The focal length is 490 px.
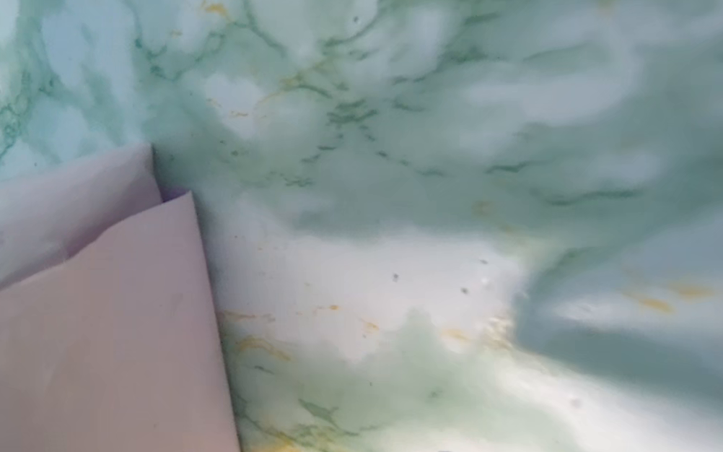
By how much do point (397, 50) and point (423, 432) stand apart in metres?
0.096

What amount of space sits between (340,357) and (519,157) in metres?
0.077

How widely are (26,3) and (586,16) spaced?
0.192m

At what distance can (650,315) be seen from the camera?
9.9 centimetres

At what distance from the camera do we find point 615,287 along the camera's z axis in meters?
0.101

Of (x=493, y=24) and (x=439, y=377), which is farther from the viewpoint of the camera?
(x=439, y=377)

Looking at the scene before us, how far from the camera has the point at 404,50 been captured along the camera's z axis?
0.344ft

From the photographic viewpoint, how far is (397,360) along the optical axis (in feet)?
0.442

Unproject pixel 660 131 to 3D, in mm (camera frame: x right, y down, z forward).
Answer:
(51, -16, 88)

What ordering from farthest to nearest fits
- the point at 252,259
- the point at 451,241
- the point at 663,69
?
the point at 252,259
the point at 451,241
the point at 663,69

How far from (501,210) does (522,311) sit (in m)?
0.022

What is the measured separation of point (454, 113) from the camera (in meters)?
0.104

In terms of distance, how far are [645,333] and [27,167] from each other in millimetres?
242

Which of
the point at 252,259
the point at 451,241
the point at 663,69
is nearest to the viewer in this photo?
the point at 663,69

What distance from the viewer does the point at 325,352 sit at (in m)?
0.149

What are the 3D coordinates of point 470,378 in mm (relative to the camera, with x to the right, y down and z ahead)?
(26, 35, 125)

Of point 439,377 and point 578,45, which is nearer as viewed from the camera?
point 578,45

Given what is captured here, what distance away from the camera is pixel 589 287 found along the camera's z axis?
103mm

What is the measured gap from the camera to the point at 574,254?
102 mm

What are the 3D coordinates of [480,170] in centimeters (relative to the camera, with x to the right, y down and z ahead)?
(2.5, -1.1, 10.6)

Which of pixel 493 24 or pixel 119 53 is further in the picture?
pixel 119 53

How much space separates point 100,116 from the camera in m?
0.168

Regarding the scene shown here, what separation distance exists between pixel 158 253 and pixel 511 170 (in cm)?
10.1
